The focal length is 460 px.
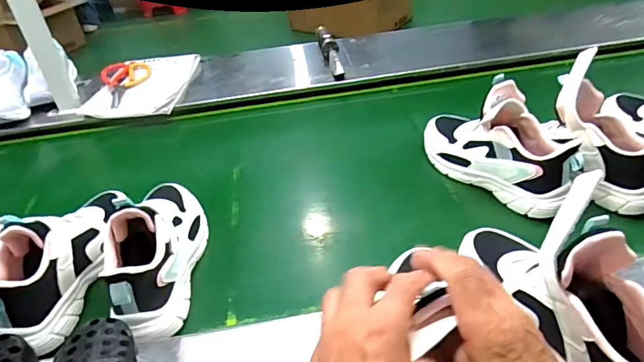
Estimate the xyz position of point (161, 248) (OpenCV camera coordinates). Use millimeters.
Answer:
(-182, 77, 521)

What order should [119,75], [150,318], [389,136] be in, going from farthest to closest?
[119,75], [389,136], [150,318]

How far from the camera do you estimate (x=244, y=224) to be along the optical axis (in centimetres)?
68.1

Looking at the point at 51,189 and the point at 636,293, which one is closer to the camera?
the point at 636,293

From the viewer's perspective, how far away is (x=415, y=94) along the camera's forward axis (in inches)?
35.67

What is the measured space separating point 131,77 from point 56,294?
2.080 feet

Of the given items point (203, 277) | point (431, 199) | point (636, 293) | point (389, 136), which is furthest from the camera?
point (389, 136)

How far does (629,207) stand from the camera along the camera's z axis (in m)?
0.61

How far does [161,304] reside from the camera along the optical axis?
509 millimetres

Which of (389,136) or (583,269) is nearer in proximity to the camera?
(583,269)

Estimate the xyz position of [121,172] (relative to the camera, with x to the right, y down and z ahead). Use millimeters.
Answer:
(-382, -16, 878)

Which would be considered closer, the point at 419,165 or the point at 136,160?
the point at 419,165

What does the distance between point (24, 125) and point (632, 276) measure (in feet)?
3.54

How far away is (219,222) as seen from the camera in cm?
68.1

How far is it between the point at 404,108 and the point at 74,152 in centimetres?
67.2

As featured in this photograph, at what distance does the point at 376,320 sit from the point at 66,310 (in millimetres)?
430

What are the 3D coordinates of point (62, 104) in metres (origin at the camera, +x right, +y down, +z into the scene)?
(-0.521, -0.153, 0.923)

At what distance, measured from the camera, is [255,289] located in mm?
579

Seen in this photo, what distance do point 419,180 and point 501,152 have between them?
141 millimetres

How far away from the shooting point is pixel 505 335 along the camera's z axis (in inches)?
11.73

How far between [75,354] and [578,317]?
0.42 metres

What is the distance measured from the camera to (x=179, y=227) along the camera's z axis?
1.931 ft

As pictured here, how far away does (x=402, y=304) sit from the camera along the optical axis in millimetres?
295
